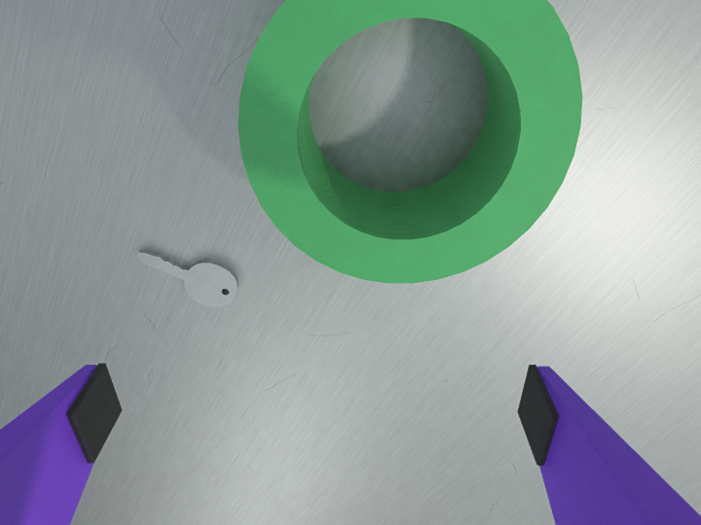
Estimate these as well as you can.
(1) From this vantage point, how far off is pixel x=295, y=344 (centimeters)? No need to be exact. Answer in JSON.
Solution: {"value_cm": 27}
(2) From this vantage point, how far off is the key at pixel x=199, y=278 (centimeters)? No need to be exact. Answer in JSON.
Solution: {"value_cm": 25}
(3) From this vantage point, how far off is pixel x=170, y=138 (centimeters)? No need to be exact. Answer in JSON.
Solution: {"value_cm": 22}
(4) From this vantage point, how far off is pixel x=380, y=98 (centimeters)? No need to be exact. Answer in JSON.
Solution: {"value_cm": 21}
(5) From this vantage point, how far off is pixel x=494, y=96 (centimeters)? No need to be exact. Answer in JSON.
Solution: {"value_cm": 19}
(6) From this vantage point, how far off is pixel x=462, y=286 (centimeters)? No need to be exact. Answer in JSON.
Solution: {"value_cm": 25}
